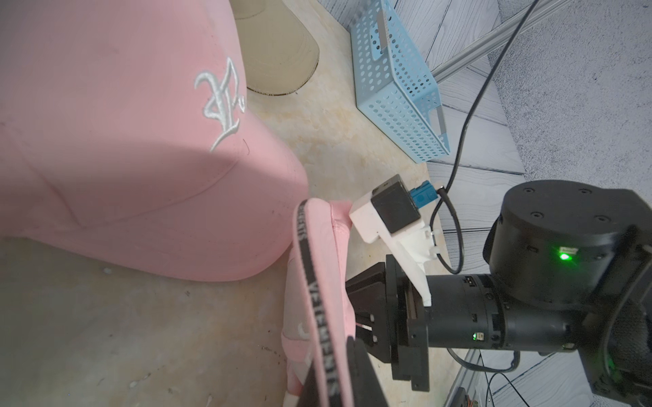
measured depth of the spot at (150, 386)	13.4 cm.
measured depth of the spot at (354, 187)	34.7 cm.
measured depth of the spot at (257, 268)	19.3 cm.
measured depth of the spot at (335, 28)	41.9 cm.
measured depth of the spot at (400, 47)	49.5 cm.
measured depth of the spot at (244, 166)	16.6 cm.
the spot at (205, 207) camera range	15.2 cm.
